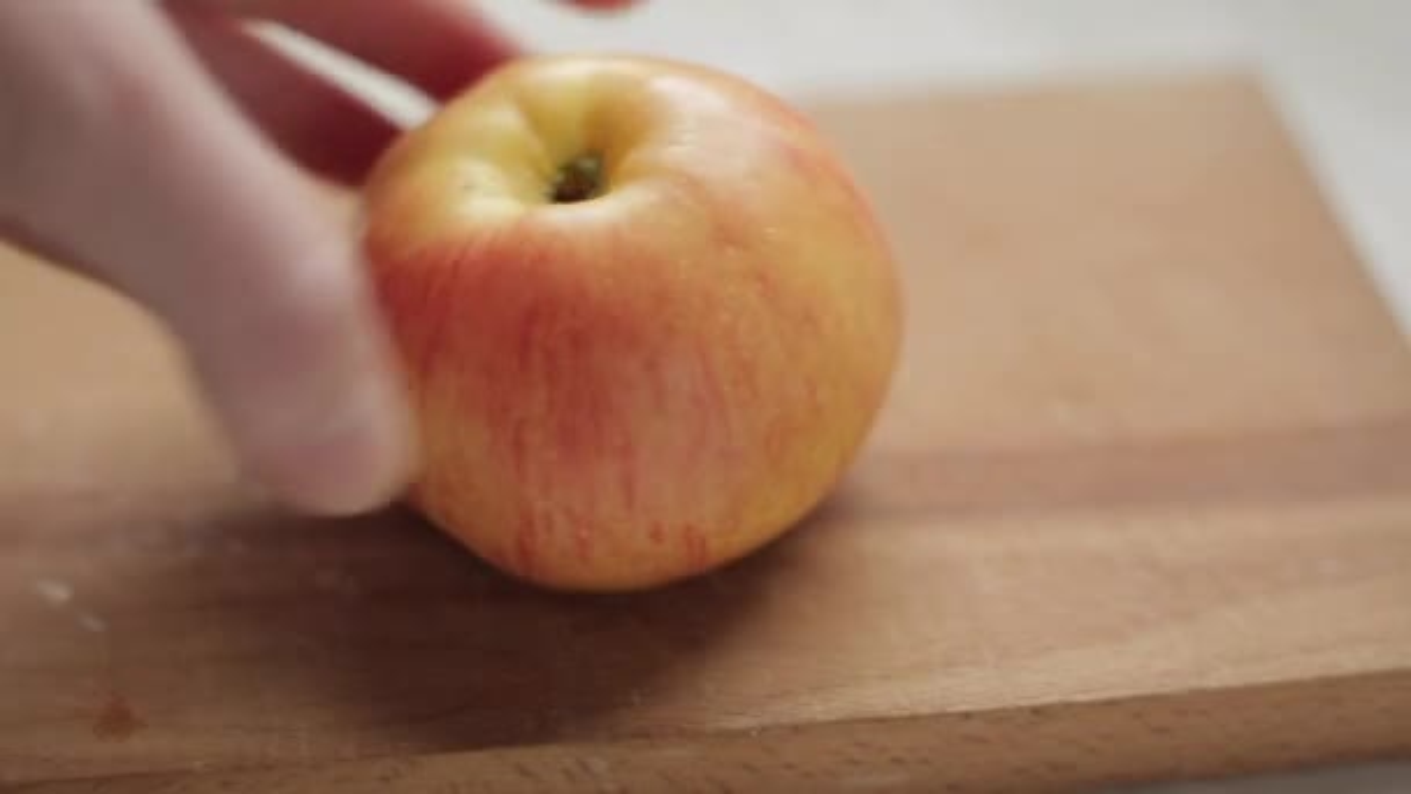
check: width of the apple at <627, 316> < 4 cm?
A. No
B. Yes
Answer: A.
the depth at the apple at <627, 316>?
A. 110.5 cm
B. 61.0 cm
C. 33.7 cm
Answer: C.
